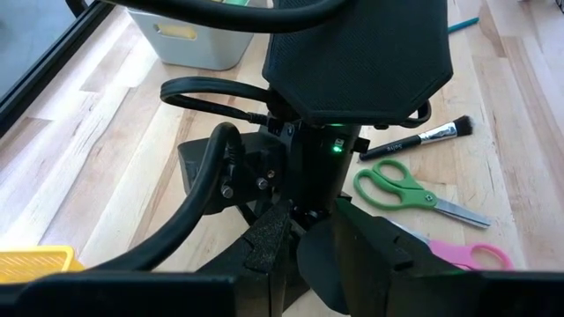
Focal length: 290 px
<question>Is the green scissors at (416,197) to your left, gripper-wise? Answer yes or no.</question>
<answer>No</answer>
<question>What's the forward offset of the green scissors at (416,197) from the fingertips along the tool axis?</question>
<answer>14.7cm</answer>
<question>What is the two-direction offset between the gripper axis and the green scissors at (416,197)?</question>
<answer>Right by 11.5cm / down by 7.0cm</answer>
